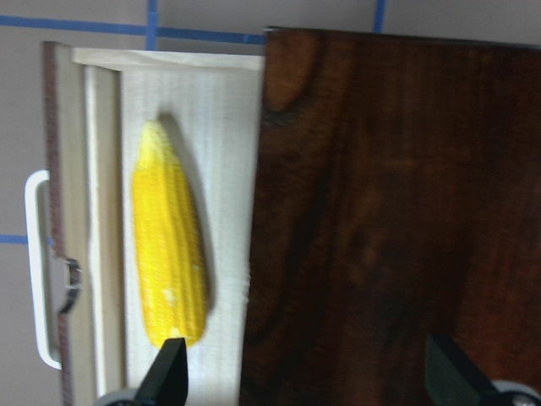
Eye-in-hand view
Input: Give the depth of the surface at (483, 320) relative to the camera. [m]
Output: 0.255 meters.
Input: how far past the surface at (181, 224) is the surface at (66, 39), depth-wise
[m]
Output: 0.116 meters.
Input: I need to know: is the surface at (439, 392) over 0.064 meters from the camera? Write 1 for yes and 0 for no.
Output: 1
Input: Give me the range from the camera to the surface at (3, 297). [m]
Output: 0.483 meters.
